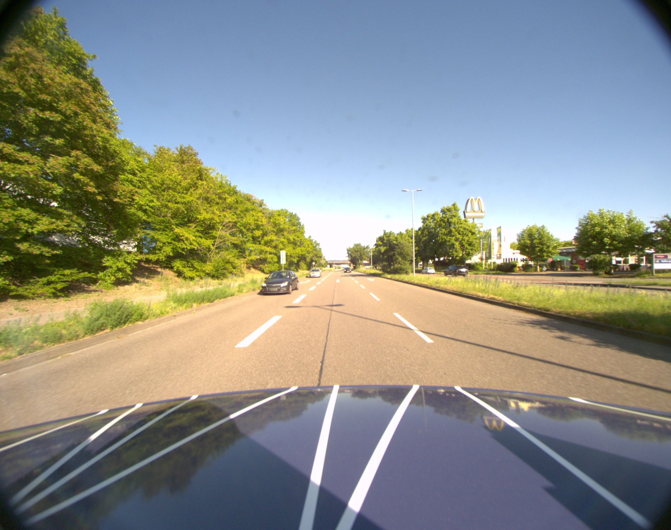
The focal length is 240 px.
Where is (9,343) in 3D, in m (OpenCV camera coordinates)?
(-5.67, 1.31, 4.08)

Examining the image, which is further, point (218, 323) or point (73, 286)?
point (73, 286)

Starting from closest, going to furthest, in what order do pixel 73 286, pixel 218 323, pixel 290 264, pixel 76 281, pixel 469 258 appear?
pixel 218 323 < pixel 76 281 < pixel 73 286 < pixel 290 264 < pixel 469 258

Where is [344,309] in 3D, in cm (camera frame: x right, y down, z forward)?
(32, 163, 926)

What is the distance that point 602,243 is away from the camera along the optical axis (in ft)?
92.9

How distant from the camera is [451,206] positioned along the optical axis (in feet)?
178

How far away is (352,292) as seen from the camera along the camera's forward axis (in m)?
14.5

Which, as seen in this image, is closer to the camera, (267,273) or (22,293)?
(22,293)

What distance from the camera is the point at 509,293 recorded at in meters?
9.24

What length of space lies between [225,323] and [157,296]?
772 cm

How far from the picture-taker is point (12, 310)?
24.5 ft

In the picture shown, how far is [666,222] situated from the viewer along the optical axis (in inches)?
978

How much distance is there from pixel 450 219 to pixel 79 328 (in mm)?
58899

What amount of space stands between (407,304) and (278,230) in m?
32.4

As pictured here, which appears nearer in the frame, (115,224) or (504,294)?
(504,294)

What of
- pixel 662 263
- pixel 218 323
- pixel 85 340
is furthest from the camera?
pixel 662 263

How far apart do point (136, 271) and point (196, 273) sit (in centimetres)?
431

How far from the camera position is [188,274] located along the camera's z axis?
54.8 feet

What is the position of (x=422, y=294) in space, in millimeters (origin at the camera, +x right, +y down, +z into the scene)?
(4545, 1446, 12512)

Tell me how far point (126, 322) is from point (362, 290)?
39.5 feet

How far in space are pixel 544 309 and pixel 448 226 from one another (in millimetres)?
54278

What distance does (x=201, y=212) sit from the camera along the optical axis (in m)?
20.2

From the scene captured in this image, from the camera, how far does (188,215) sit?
18.8 meters
